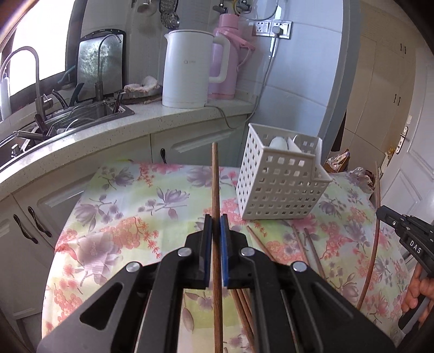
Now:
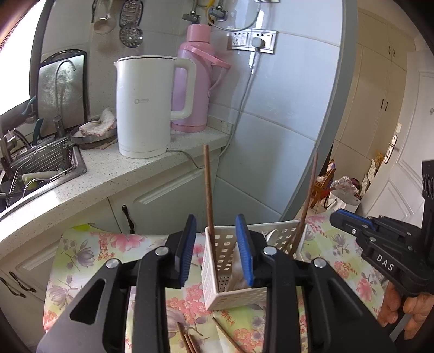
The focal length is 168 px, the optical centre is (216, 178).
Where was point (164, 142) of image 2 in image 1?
[203, 98]
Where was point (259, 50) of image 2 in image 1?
[279, 36]
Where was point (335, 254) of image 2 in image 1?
[350, 201]
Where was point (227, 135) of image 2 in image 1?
[252, 104]
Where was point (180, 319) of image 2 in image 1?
hidden
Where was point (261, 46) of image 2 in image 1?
[279, 32]
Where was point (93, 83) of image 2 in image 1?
[133, 57]
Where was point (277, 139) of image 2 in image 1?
[295, 106]
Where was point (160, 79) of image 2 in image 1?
[204, 48]
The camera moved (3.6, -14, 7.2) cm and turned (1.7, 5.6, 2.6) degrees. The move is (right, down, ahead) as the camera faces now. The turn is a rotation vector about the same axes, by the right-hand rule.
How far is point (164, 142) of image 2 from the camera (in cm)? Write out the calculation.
Match in image 1: (203, 98)
Lens distortion: too large to triangulate
Depth ≈ 41.2 cm
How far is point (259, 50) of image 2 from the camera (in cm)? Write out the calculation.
Match in image 1: (279, 36)
Lens distortion: too large to triangulate
Depth ≈ 39.8 cm
